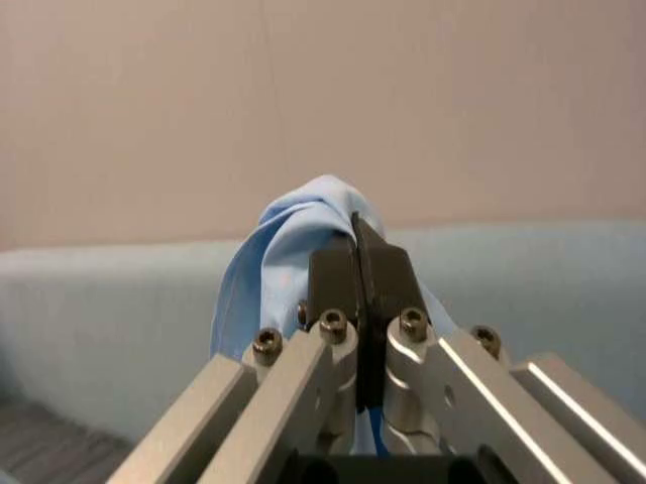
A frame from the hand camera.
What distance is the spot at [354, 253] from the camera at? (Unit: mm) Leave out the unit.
127
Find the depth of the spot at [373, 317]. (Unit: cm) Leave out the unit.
9.9
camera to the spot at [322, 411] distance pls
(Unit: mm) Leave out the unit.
82
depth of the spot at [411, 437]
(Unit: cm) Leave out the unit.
9.7
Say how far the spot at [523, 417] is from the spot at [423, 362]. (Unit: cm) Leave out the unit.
2.6
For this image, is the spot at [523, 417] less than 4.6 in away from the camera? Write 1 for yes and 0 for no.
1
